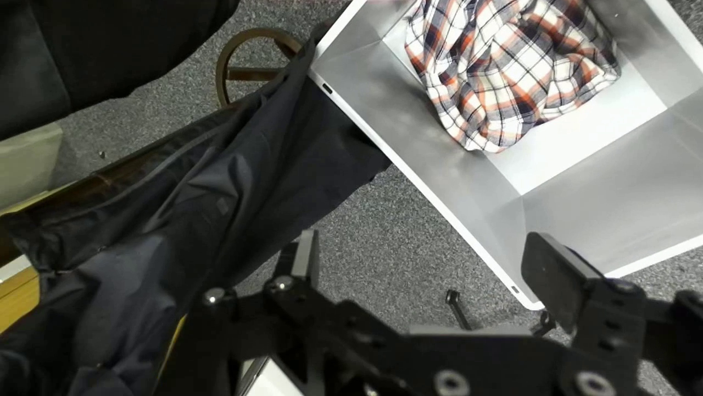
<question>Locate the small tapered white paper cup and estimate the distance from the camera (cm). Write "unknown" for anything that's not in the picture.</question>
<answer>unknown</answer>
